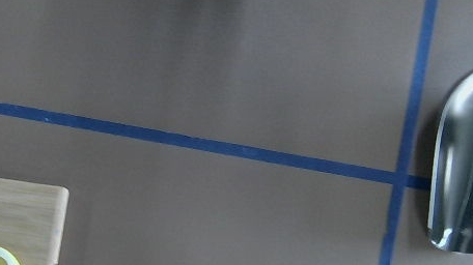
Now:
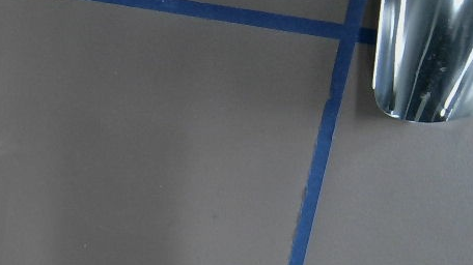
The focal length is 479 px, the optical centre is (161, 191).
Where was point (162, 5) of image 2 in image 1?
[242, 152]
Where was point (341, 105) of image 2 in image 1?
[396, 238]
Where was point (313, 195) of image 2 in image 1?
out of view
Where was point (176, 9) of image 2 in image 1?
[254, 156]
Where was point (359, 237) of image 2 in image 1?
out of view
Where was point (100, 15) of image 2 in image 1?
[187, 158]
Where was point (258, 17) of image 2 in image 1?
[324, 164]
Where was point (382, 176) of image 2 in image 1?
out of view
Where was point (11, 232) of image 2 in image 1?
out of view
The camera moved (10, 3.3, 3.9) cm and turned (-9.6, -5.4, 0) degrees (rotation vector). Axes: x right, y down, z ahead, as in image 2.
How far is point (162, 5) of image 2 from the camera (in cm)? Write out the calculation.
Same point in image 1: (242, 152)
Lens distortion: small
With the camera's turn undone = (242, 152) rotated by (9.6, 5.4, 0) degrees = (292, 68)
Disparity in x = 292 - 162 = 130 px
Pixels from centre = 292 - 161 = 131 px
Depth = (focal length × move right - pixels from centre × move ahead) / disparity = (479 × 10 - 131 × 3.9) / 130 = (4790 - 510.9) / 130 = 4279.1 / 130 = 32.9 cm
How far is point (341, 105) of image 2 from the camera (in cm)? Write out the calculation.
Same point in image 1: (396, 238)
Lens distortion: small
With the camera's turn undone = (396, 238) rotated by (9.6, 5.4, 0) degrees = (454, 158)
Disparity in x = 454 - 341 = 113 px
Pixels from centre = 454 - 161 = 293 px
Depth = (focal length × move right - pixels from centre × move ahead) / disparity = (479 × 10 - 293 × 3.9) / 113 = (4790 - 1142.7) / 113 = 3647.3 / 113 = 32.3 cm
